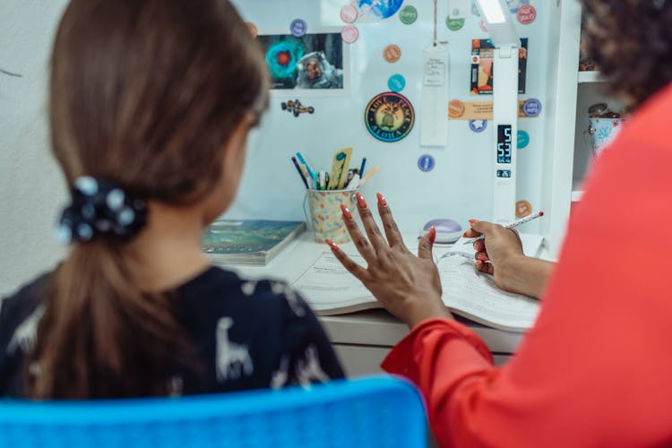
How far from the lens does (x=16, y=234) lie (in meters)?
0.88

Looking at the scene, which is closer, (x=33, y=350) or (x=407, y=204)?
(x=33, y=350)

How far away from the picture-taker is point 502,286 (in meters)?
0.89

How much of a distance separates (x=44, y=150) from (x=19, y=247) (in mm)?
152

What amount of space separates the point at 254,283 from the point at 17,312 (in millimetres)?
212

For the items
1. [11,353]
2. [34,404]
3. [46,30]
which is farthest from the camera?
[46,30]

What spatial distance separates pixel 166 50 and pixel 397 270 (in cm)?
43

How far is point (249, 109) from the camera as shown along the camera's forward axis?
0.53 metres

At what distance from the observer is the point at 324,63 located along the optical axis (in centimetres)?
129

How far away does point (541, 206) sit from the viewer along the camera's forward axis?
126 cm

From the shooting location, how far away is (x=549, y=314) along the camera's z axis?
16.6 inches

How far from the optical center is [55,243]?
977mm

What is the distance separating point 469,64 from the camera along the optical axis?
1230 millimetres

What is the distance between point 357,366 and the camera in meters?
0.81

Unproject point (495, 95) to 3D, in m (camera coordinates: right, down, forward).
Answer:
(0.30, -0.24, 1.16)

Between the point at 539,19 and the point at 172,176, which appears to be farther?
the point at 539,19

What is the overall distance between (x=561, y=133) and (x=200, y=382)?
0.83 meters

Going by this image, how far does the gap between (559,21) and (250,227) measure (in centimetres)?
71

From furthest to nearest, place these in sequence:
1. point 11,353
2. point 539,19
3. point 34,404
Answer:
point 539,19, point 11,353, point 34,404

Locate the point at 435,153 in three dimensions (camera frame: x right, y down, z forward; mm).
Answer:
(211, -149, 1291)

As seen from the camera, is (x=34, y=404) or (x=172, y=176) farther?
(x=172, y=176)

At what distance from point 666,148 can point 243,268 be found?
30.1 inches

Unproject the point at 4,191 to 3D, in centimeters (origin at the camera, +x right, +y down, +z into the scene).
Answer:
(-46, -5, 85)
